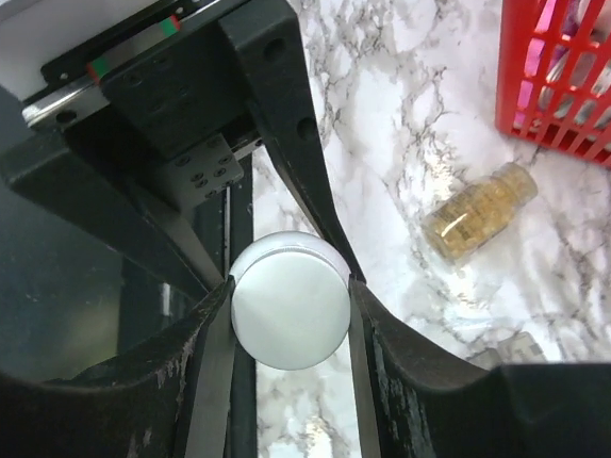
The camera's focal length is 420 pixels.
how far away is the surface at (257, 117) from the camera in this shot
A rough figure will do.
Roughly 16 cm.
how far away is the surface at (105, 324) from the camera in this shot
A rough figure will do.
Roughly 47 cm.
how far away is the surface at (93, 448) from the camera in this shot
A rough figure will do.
Roughly 5 cm.
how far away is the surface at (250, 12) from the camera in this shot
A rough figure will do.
Roughly 12 cm.
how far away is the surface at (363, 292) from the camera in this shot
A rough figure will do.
Roughly 13 cm.
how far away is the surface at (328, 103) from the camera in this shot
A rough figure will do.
Roughly 47 cm.
